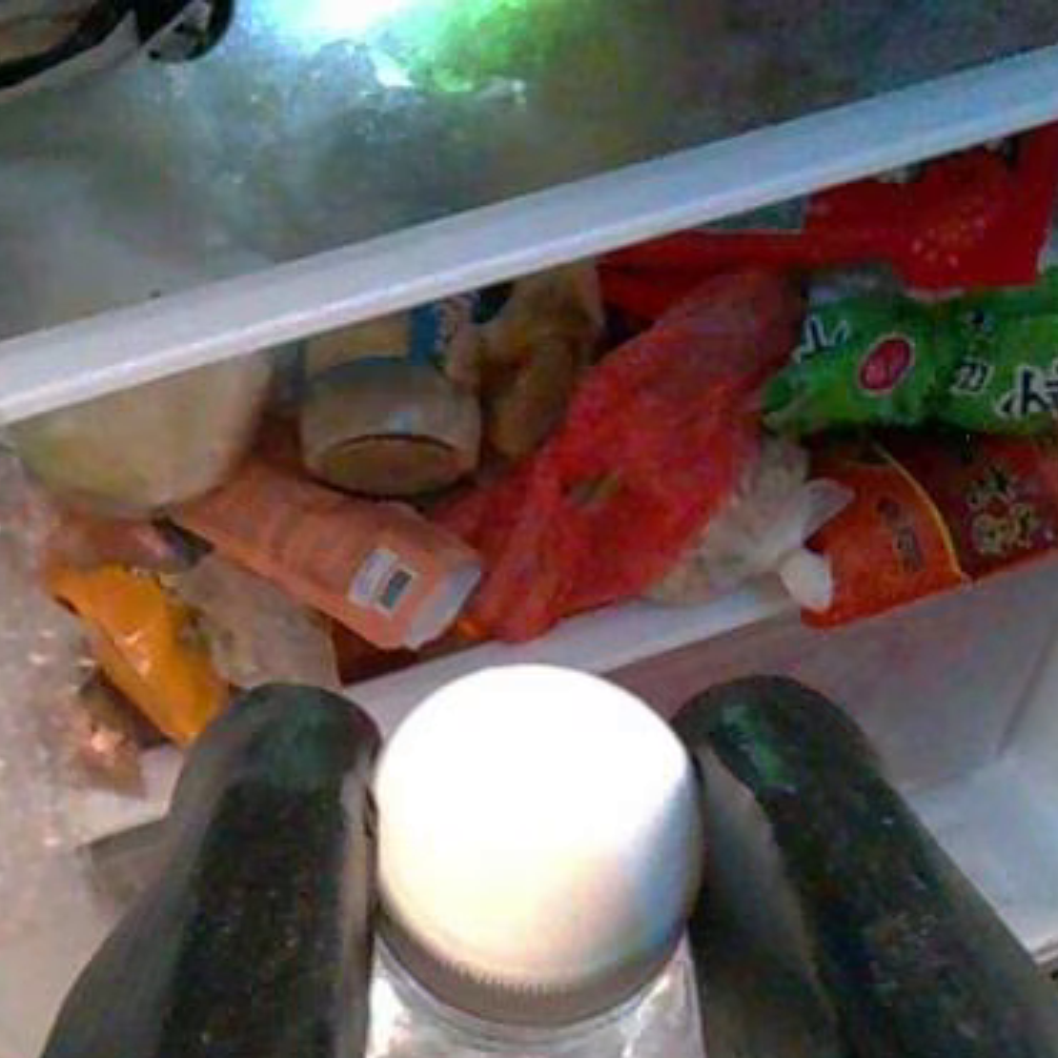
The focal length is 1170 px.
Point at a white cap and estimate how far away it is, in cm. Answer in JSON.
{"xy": [539, 822], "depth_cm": 8.3}
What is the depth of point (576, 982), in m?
0.082
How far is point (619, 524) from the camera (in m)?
0.490
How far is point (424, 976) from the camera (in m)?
0.086
